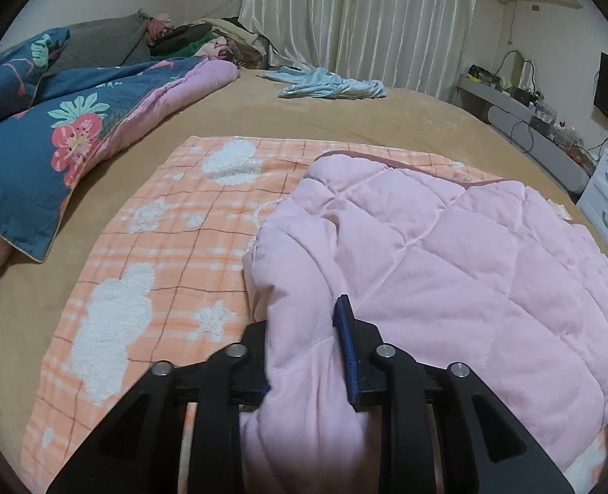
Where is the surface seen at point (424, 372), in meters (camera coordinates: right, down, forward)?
(0.039, 0.042, 0.067)

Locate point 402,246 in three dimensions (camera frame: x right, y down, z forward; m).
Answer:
(0.060, 0.000, 0.144)

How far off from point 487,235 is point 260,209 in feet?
0.783

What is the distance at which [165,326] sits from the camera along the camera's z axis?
0.594ft

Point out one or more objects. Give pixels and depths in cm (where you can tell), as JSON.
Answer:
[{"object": "blue floral duvet", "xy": [50, 142]}, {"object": "light blue cloth", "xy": [327, 83], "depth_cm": 77.2}, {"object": "tan bed cover", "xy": [311, 113], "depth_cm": 57.8}]

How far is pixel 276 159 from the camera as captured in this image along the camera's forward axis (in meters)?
0.358

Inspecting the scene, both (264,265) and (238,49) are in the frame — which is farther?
(238,49)

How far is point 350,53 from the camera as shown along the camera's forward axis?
5.935 ft

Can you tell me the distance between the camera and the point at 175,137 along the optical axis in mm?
451

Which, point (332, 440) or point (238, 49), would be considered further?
point (238, 49)

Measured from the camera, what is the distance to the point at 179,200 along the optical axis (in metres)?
0.294

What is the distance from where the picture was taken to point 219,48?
1.201 meters

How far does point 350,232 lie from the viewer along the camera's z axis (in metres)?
0.146

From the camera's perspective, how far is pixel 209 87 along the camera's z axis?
2.384 ft

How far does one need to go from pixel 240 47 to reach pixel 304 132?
1.647 m

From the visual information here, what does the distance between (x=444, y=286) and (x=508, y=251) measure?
0.222 ft

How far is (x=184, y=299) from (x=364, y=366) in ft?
0.598

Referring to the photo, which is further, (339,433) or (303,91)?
(303,91)
